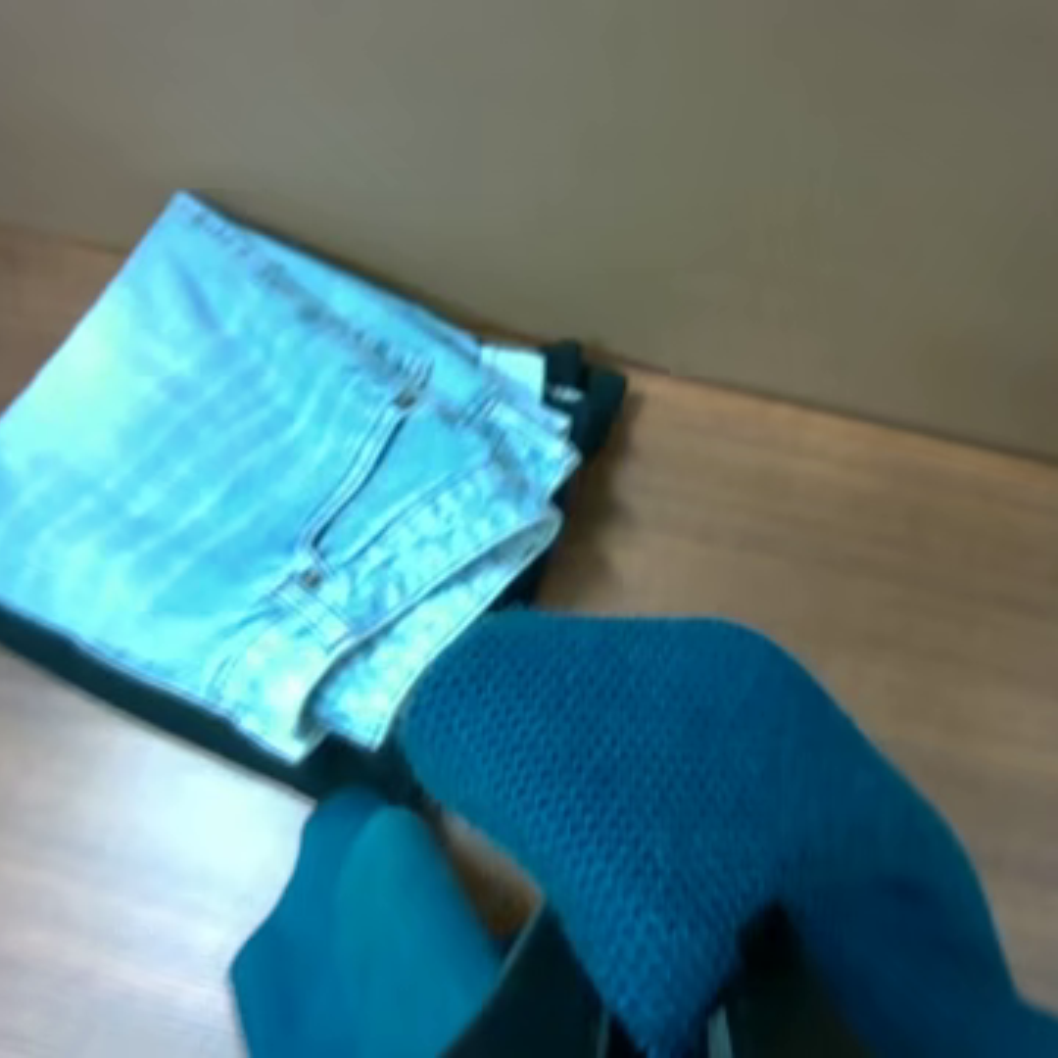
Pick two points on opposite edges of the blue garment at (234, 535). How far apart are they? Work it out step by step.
Real span ~ 22.9 cm
Endpoints: (150, 683), (376, 288)
Span in the image = sqrt((376 - 150)**2 + (683 - 288)**2) = 455 px
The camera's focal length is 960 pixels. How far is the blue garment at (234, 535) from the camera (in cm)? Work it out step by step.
Depth = focal length * real span / span in the image = 960 * 22.9 / 455 = 48.3 cm
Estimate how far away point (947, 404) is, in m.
0.524
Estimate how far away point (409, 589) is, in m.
0.429
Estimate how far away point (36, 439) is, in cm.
47.1
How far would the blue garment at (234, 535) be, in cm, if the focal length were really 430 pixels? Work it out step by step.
Depth = focal length * real span / span in the image = 430 * 22.9 / 455 = 21.6 cm
